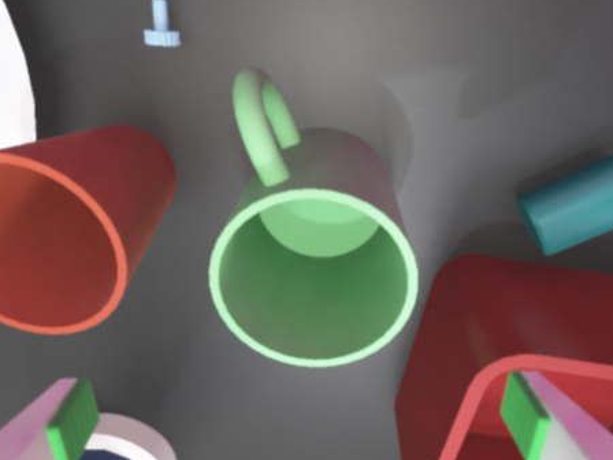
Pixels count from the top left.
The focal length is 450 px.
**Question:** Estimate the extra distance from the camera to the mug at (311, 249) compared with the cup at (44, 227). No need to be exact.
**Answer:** 4 cm

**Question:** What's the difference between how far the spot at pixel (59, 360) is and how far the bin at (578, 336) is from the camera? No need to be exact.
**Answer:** 11 cm

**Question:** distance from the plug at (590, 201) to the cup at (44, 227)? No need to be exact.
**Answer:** 25 cm

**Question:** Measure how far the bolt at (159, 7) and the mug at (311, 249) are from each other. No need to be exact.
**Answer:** 13 cm

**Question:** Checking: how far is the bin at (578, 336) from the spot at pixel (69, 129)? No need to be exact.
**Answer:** 25 cm

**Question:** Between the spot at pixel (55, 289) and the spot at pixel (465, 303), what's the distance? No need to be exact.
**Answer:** 18 cm

